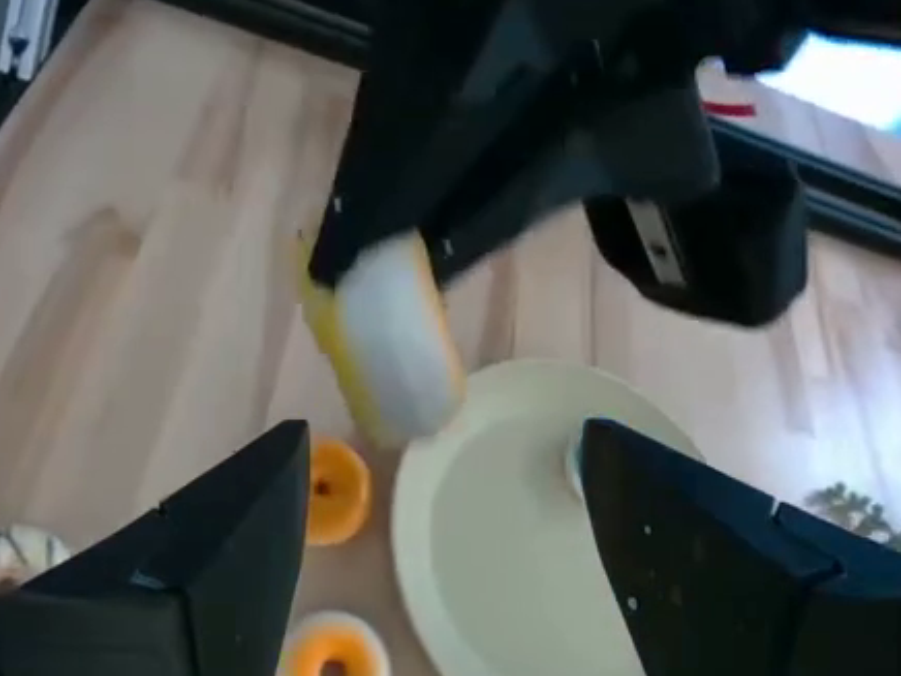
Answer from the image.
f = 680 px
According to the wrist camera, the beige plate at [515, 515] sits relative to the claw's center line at 6 inches down.
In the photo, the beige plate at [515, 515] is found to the right of the gripper.
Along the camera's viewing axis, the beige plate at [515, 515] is 14 inches out.
